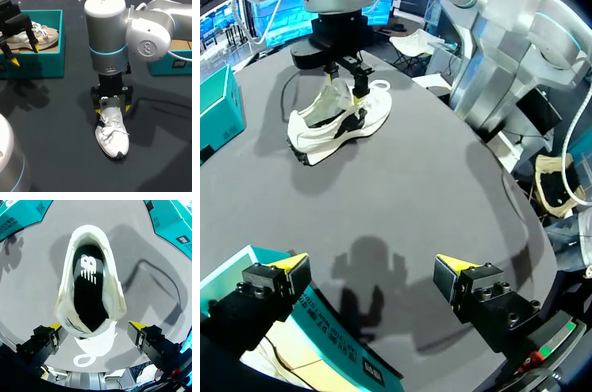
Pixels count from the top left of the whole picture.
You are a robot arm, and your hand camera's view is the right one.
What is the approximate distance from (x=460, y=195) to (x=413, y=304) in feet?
0.880

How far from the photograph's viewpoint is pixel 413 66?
1.875m

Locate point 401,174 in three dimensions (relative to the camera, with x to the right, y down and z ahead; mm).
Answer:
(12, -48, 387)

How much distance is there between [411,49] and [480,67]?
58.43 inches

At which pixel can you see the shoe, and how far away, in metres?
(337,122), 0.309 metres

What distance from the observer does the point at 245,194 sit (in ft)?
0.932

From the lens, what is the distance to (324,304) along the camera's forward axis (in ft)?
0.831

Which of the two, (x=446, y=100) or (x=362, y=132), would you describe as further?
(x=446, y=100)

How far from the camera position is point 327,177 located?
346 millimetres

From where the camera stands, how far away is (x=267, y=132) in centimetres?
35.2

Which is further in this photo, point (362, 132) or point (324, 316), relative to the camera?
point (362, 132)

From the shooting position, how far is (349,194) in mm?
344

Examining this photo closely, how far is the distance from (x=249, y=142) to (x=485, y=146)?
710 millimetres

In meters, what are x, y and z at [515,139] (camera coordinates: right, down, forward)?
(0.820, -0.377, 0.920)

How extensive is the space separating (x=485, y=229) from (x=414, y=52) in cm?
199.5

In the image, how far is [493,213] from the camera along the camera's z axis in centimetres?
40.7

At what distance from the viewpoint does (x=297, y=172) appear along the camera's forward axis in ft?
1.096

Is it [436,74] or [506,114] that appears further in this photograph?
[436,74]
